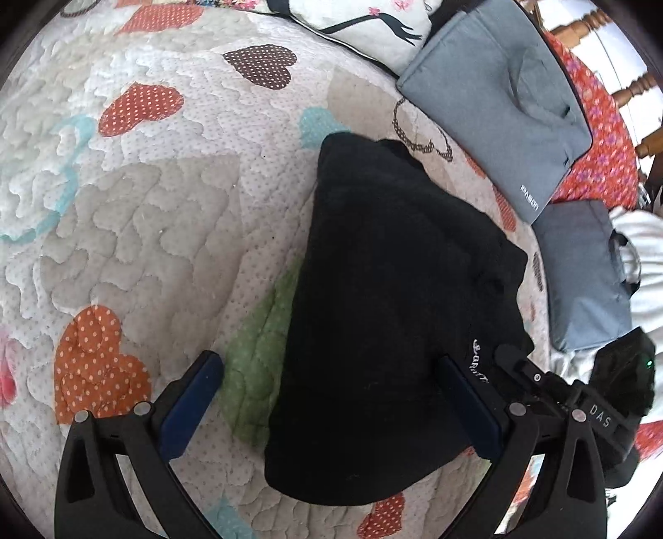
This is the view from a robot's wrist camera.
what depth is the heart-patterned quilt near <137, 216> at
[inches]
4.0
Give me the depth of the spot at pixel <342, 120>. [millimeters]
196
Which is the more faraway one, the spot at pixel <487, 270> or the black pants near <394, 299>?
spot at pixel <487, 270>
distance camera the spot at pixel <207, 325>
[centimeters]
10.8
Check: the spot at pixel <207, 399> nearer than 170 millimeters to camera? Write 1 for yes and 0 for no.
1
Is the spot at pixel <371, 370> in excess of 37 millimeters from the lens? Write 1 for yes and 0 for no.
1
